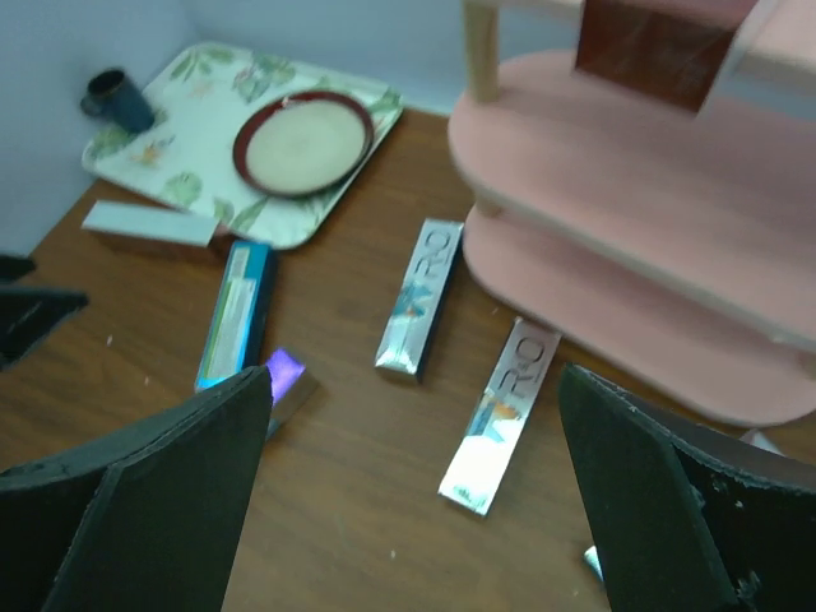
Toward the red-rimmed plate @ (304,140), the silver carton @ (472,481) needs a camera-frame move of 21.1 cm to the left, 39.6 cm up and 26.6 cm forward.
In the photo, the teal-blue carton @ (245,296) appears, relative to the silver carton @ (472,481), more to the left.
The silver carton @ (472,481) is the target; the vertical direction the teal-blue carton @ (245,296) needs to travel in the image is down.
